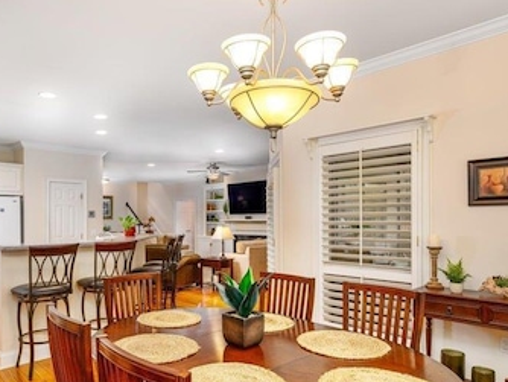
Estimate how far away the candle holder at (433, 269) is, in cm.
288.1
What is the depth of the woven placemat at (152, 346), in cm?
175.6
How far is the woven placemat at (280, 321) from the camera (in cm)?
214.6
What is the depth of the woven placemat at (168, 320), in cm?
222.5
